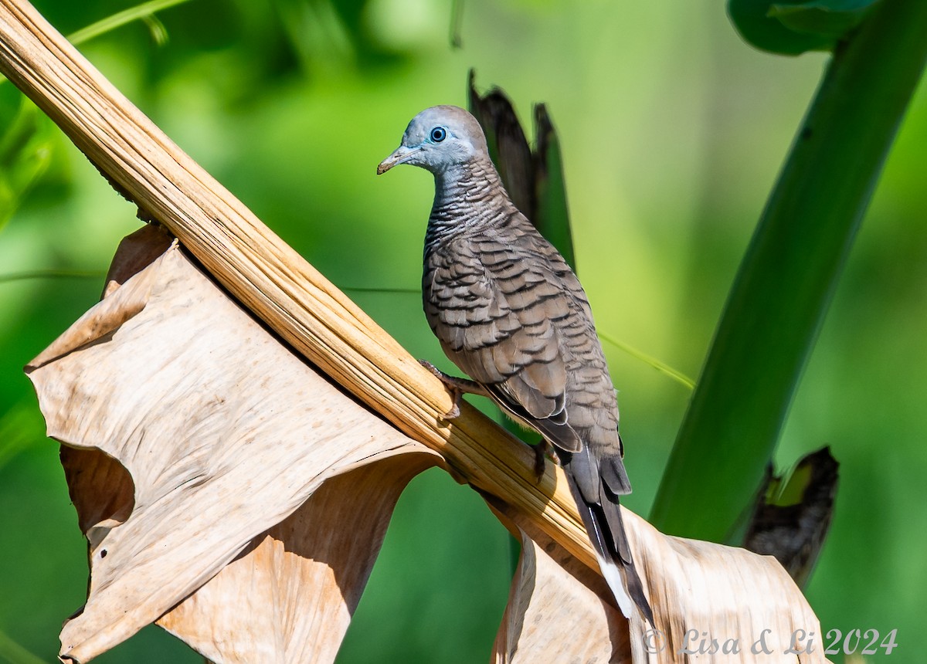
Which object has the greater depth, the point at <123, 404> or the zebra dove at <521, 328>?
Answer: The zebra dove at <521, 328>
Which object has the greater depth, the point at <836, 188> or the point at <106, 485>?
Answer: The point at <836, 188>
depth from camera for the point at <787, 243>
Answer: 462mm
